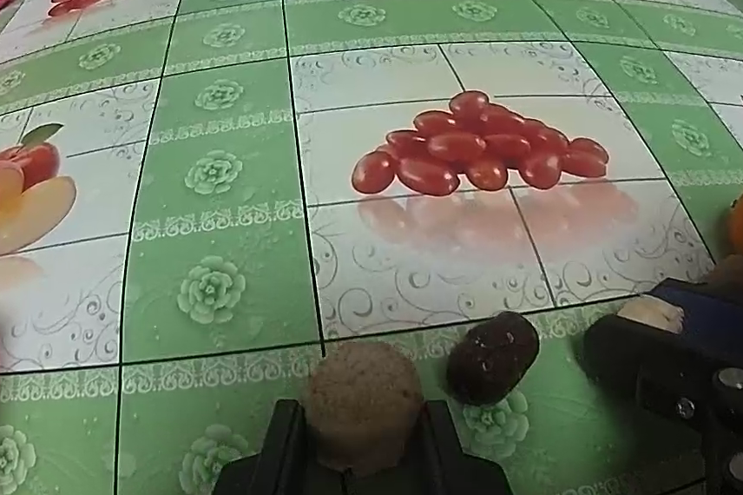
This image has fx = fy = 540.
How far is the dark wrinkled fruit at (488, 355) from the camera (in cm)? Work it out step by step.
True size ≈ 1.7 cm
Opposite edges: (466, 335), (518, 382)
Apparent size = sqrt((518 - 466)^2 + (382 - 335)^2) = 70 px
Depth = focal length * true size / apparent size = 540 * 1.7 / 70 = 13.1 cm
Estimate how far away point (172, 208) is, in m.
0.170
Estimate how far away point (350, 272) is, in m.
0.154
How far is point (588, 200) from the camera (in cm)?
17.1
